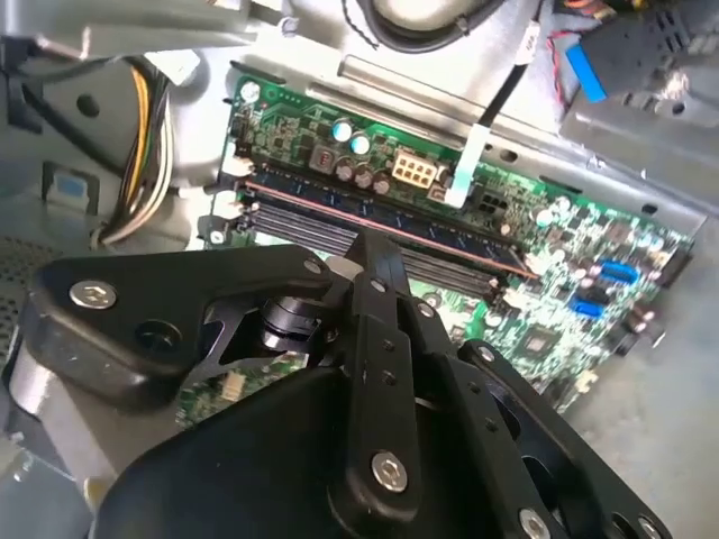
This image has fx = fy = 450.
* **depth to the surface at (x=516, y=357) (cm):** 26.5
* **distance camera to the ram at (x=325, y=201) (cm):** 19.0
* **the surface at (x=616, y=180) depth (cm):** 22.5
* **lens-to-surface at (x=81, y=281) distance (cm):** 7.0
